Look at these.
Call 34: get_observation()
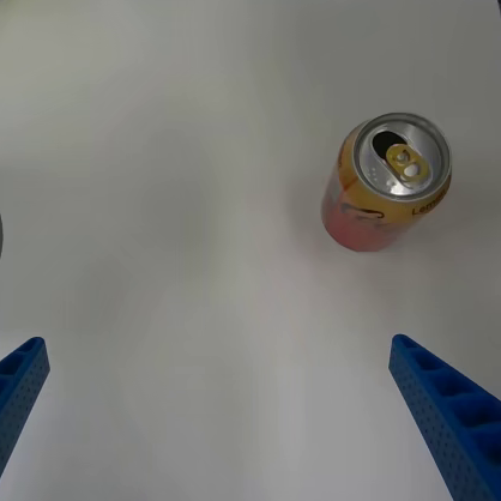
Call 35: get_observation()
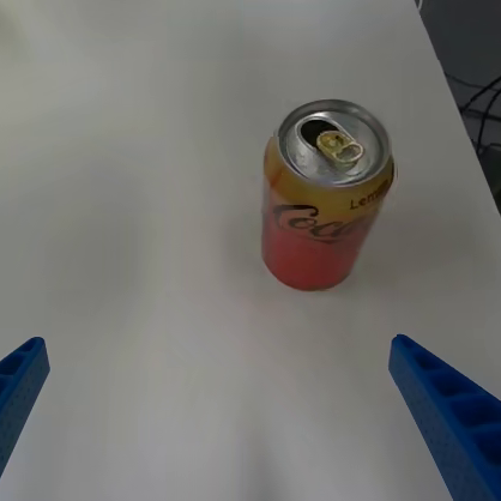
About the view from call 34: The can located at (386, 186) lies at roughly 26.4 centimetres from the camera.
